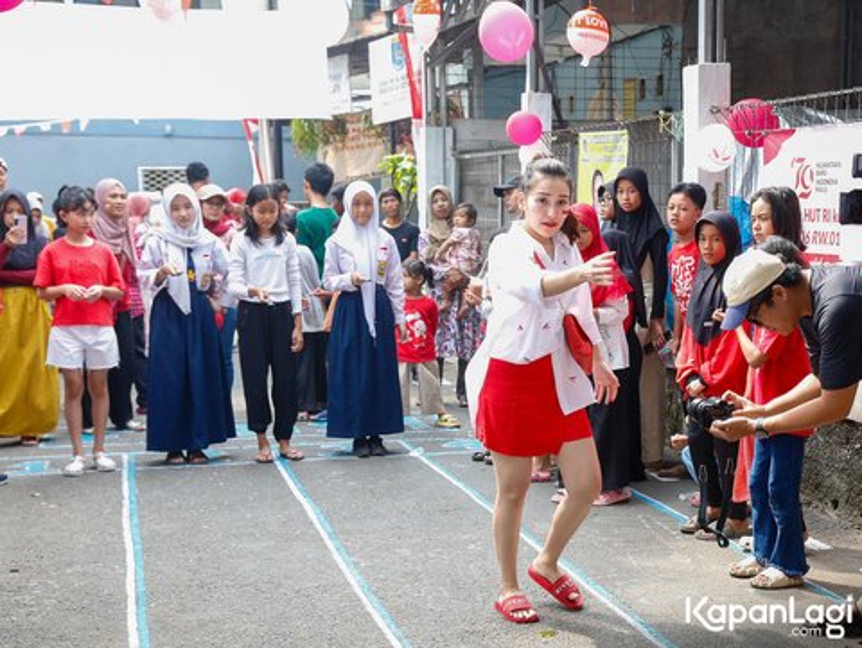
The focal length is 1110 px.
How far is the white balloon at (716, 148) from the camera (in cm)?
707.4
